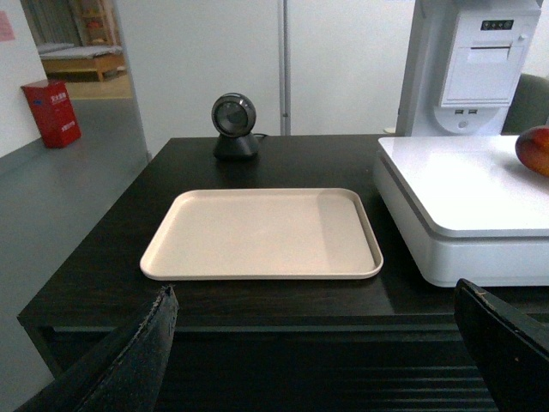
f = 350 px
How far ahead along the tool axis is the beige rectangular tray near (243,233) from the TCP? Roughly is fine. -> 34 cm.
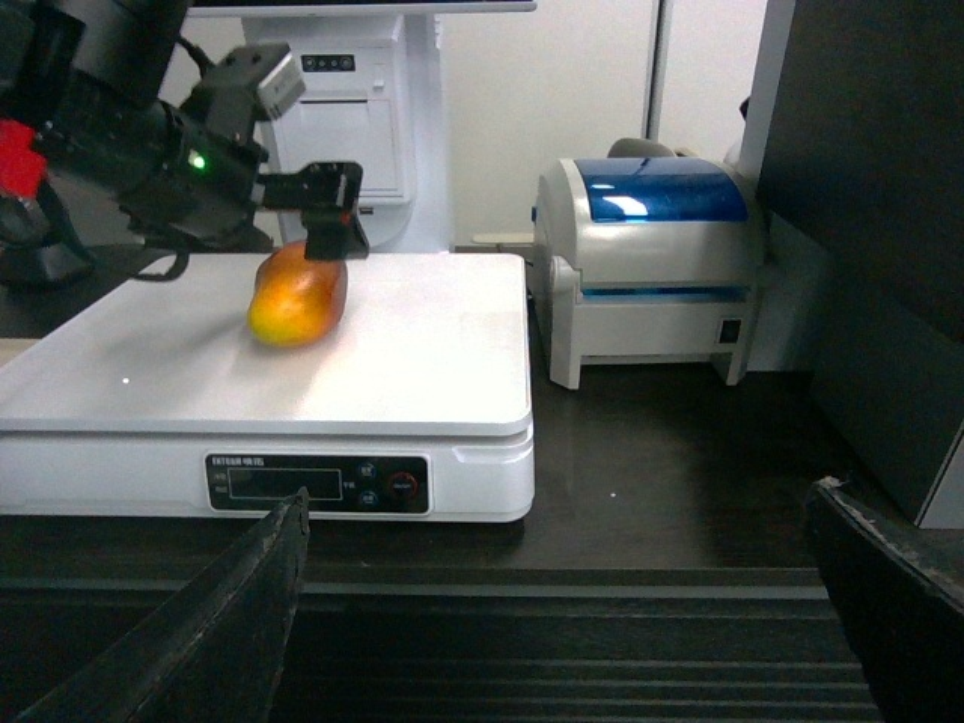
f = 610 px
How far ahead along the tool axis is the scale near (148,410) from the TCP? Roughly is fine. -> 22 cm.
